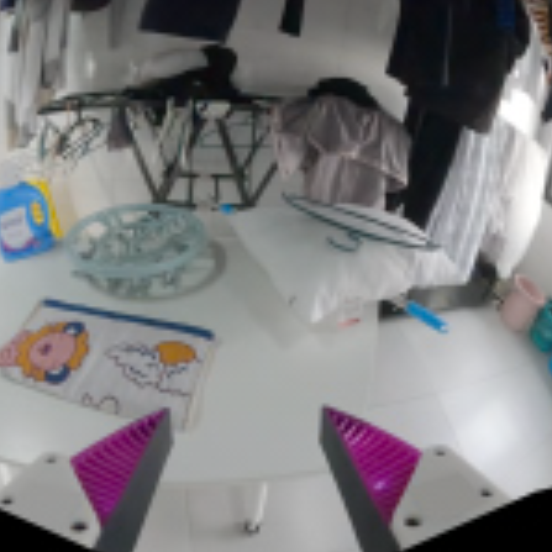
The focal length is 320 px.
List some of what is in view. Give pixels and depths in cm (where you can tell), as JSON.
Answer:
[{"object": "round clear glass dish", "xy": [146, 250]}, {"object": "white table", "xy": [316, 379], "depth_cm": 49.9}]

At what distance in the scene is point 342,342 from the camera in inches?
22.96

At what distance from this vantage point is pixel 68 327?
47.2cm

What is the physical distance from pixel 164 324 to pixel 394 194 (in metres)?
1.287

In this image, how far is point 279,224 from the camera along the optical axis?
67.4 cm

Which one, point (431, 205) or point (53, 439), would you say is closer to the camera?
point (53, 439)

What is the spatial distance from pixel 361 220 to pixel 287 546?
103.9cm

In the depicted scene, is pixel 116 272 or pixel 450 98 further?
pixel 450 98

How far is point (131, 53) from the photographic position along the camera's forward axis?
123.5 cm

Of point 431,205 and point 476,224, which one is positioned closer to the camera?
point 431,205

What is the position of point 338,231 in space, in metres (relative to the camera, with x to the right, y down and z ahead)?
(0.127, -0.089, 0.639)

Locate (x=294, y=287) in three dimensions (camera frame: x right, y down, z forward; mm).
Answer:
(33, 19, 571)

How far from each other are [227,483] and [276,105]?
1.198 meters

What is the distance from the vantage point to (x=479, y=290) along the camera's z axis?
7.719ft

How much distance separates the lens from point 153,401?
399mm

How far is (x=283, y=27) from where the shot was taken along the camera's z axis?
100.4cm

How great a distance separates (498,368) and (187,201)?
2.164m

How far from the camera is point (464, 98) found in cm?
94.5
